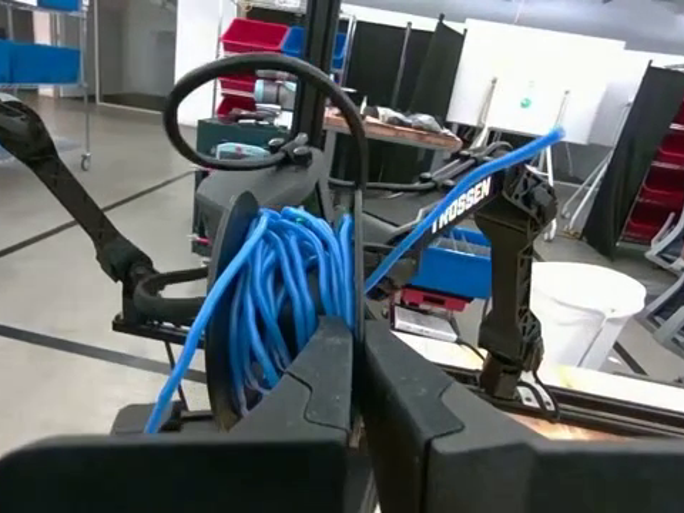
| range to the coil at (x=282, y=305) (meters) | 0.12 |
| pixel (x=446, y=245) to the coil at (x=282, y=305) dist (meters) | 2.13 |
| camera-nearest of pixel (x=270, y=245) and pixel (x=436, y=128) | pixel (x=270, y=245) |
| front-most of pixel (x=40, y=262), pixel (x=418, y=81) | pixel (x=40, y=262) |
